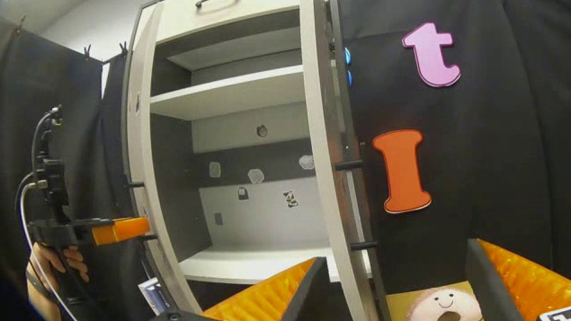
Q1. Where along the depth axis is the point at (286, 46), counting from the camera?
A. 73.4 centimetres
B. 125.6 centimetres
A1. A. 73.4 centimetres

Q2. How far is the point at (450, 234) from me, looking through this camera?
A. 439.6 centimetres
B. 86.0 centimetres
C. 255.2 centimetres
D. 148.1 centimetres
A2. B. 86.0 centimetres

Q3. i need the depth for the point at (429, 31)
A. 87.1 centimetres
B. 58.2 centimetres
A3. A. 87.1 centimetres

